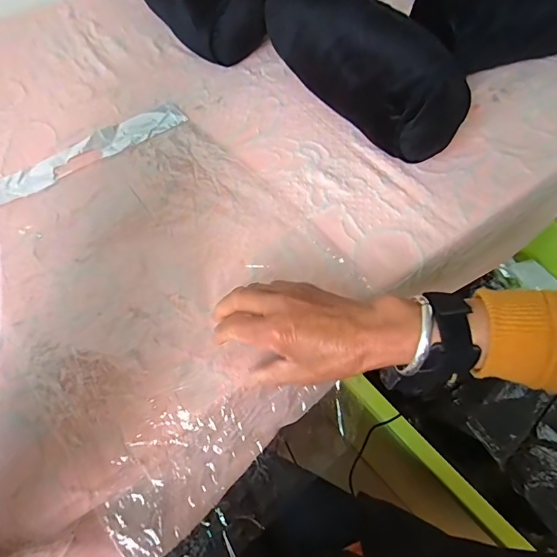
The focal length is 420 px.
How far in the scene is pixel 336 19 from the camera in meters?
0.492

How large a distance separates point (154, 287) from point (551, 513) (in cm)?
59.9

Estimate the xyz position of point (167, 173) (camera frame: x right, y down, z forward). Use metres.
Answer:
(-0.131, -0.124, 0.490)

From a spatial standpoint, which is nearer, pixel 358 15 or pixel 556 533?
pixel 358 15

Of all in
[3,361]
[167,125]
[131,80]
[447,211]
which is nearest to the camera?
[3,361]

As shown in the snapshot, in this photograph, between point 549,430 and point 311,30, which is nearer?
point 311,30

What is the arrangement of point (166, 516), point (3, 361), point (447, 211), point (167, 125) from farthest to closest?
point (167, 125), point (447, 211), point (3, 361), point (166, 516)

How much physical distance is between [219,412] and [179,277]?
0.142 metres

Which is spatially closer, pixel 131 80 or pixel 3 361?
pixel 3 361

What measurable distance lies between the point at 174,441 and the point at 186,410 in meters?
0.025

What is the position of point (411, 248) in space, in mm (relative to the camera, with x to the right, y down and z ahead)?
(139, -31, 449)

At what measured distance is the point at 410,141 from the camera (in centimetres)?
46.3

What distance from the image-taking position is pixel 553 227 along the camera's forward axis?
33.09 inches

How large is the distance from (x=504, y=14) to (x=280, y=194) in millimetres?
376

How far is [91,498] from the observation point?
32.0cm

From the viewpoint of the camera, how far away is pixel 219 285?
0.422 m

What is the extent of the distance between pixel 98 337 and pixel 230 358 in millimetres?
124

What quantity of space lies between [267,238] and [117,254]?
160mm

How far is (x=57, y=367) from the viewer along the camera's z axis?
1.189 feet

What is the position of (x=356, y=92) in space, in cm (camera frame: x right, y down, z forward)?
(8.8, -21.2, 47.9)

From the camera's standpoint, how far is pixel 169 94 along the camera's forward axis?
23.52 inches

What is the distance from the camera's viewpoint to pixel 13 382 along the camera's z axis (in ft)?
1.162

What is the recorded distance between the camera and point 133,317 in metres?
0.397
